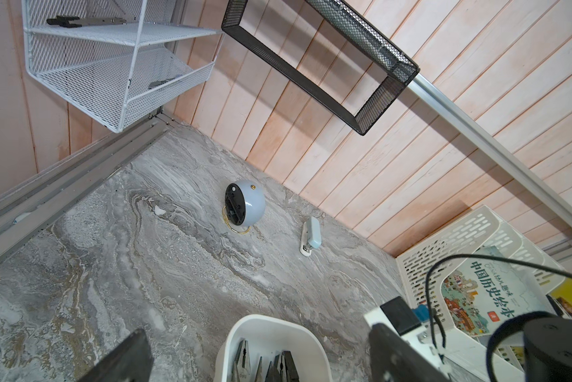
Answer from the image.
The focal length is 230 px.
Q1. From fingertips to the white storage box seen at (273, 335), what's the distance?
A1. Something like 28.3 centimetres.

